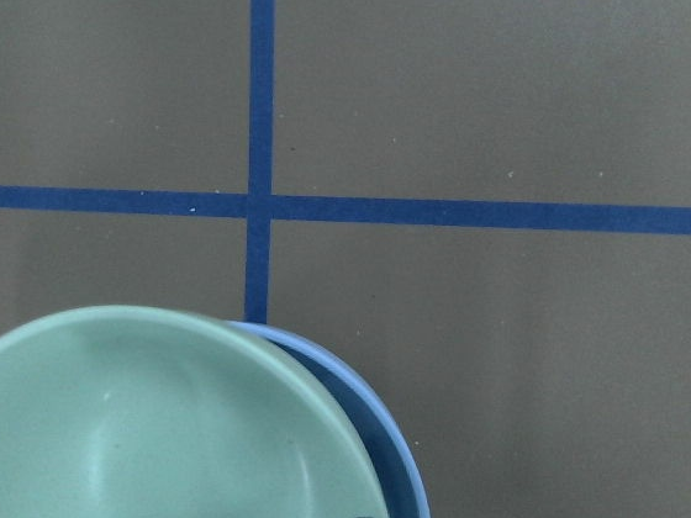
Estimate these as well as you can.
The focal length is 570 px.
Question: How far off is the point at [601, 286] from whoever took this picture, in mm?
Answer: 217 mm

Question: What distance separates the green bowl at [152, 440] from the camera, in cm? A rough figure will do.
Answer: 20 cm

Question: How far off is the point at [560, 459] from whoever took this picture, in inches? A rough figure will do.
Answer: 9 in

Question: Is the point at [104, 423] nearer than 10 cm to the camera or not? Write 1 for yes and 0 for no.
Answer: 0

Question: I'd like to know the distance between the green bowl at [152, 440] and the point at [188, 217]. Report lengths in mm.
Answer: 90 mm

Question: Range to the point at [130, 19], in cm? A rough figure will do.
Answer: 24 cm

